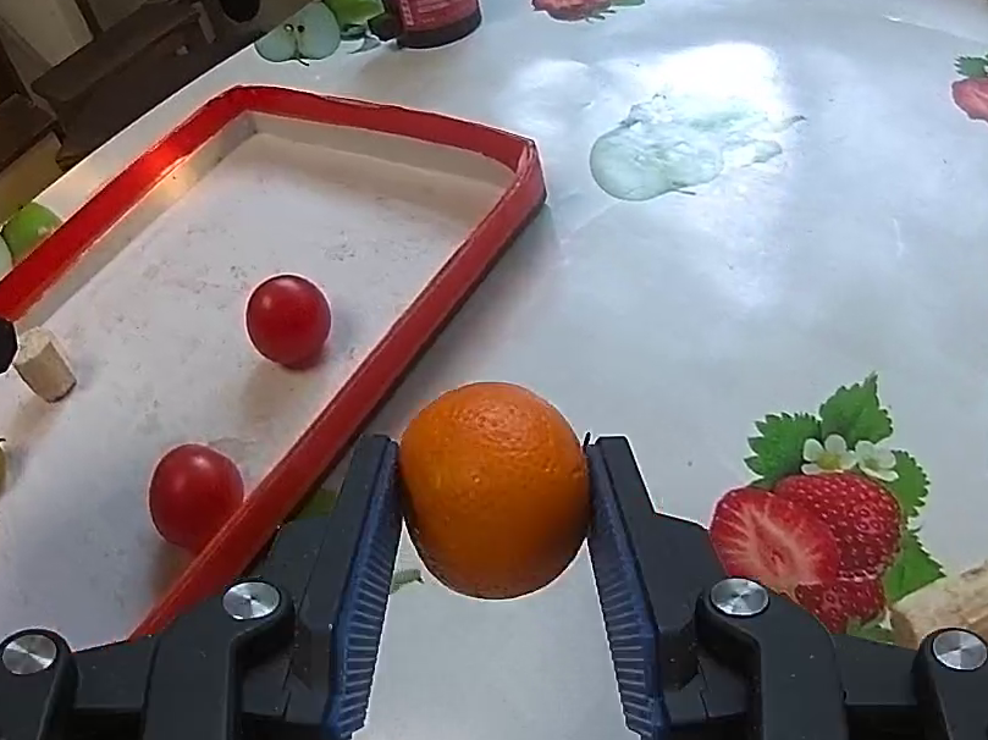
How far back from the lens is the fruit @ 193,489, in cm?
21.5

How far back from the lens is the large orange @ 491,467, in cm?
10.5

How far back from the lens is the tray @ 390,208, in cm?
33.5

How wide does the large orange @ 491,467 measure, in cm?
2.7

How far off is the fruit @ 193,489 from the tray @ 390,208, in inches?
6.3

